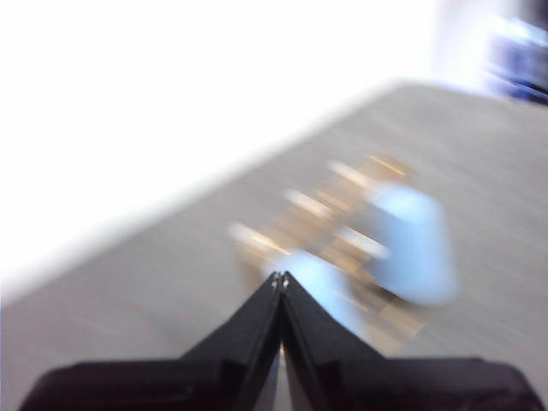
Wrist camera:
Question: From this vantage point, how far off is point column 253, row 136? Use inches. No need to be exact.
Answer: 35 inches

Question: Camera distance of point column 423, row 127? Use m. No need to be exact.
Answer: 0.85 metres

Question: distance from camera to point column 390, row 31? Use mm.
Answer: 1048 millimetres

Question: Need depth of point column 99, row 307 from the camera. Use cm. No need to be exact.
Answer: 58 centimetres

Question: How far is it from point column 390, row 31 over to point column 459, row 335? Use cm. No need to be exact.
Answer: 86 centimetres

